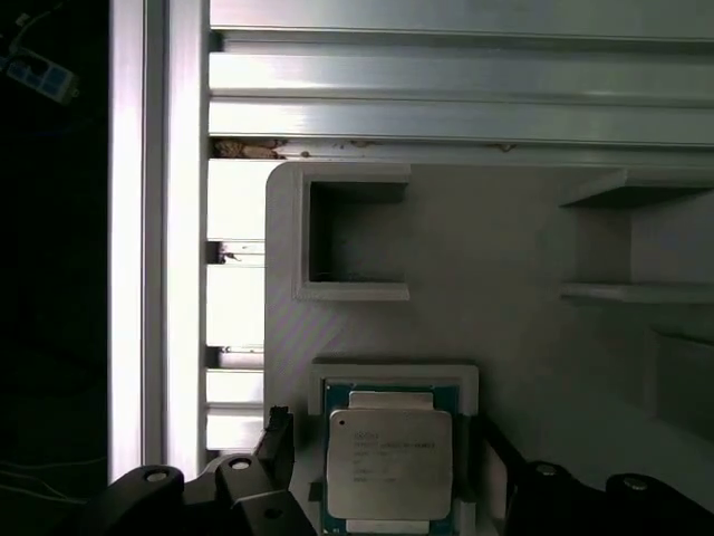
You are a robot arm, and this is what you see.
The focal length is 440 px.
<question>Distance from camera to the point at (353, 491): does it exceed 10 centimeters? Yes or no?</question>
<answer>yes</answer>
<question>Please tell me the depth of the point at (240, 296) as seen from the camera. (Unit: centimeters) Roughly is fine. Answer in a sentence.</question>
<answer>The camera sees the point at (240, 296) at a depth of 17 centimeters.</answer>
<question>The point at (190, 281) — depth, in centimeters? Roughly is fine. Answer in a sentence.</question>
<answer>Measured from the camera, the point at (190, 281) is 17 centimeters away.</answer>
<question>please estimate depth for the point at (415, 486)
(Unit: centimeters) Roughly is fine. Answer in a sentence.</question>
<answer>The camera sees the point at (415, 486) at a depth of 15 centimeters.</answer>
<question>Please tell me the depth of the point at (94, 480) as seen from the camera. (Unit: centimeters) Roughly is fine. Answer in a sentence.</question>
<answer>The point at (94, 480) has a depth from the camera of 100 centimeters.</answer>
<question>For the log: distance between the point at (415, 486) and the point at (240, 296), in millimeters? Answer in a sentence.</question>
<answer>Between the point at (415, 486) and the point at (240, 296), the distance is 92 millimeters.</answer>
